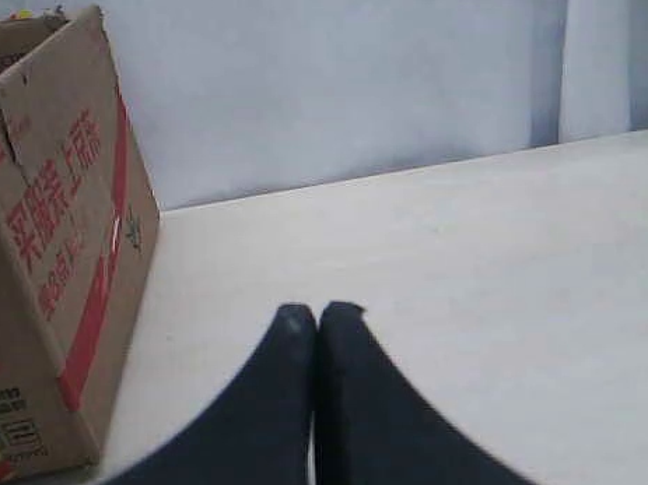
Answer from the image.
The camera sees the taped box seen at column 23, row 235 at a depth of 32.1 cm.
Between the spot at column 599, row 69 and the spot at column 248, row 319, the one closer to the camera is the spot at column 248, row 319.
The spot at column 165, row 109 is at a depth of 64.4 cm.
The spot at column 206, row 266 appears at a camera distance of 56.5 cm.
The distance between the camera and the spot at column 310, row 201 comes out to 64.9 cm.
The z-distance from the camera to the spot at column 251, row 245 is 58.9 cm.
